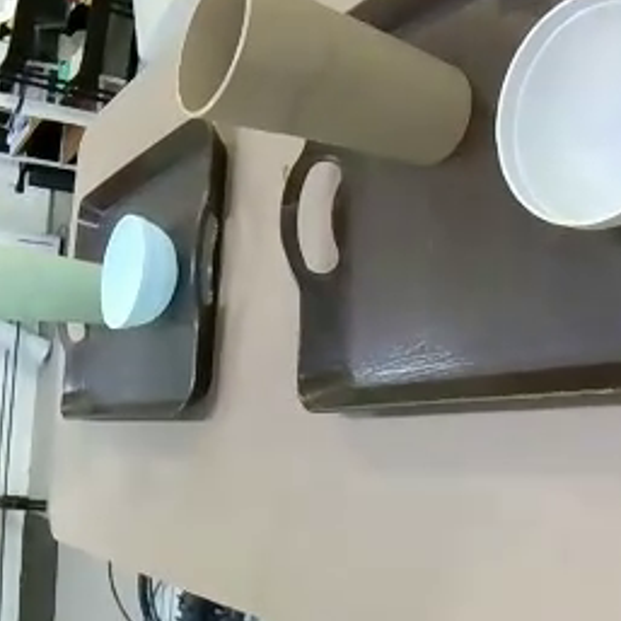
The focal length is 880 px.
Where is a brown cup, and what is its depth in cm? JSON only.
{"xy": [271, 61], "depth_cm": 41.6}
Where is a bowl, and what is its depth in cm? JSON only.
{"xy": [605, 122], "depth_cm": 39.0}
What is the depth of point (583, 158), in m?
0.396
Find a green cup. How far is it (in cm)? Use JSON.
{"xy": [25, 281], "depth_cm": 91.0}
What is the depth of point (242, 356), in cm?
73.8
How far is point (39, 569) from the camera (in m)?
4.433
